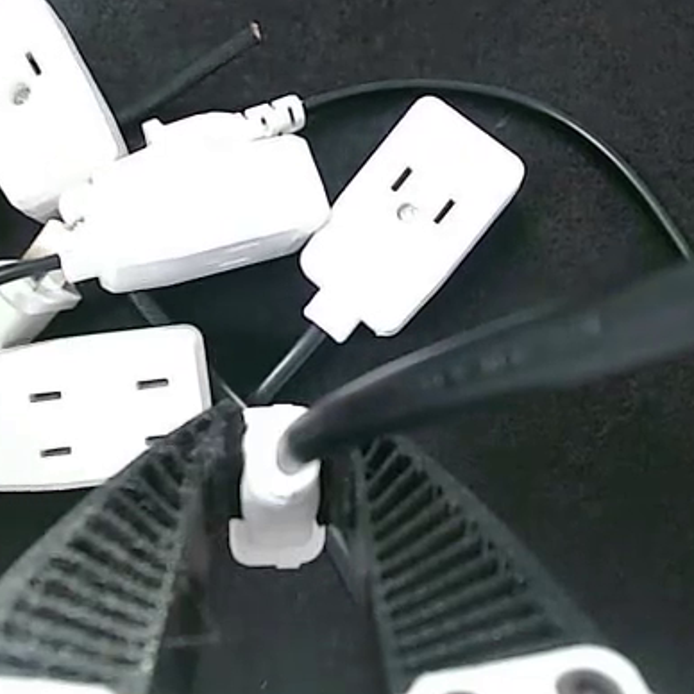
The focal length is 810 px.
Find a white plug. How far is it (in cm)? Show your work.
Location: (439, 181)
Endpoints: (320, 328), (479, 130)
Apparent size = √((479 - 320)² + (328 - 130)²) = 254 px
Physical size ≈ 5.6 cm
Depth = focal length · physical size / apparent size = 810 · 5.6 / 254 = 17.9 cm
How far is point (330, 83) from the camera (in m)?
0.207
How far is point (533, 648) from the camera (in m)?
0.084
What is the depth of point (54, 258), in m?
0.175
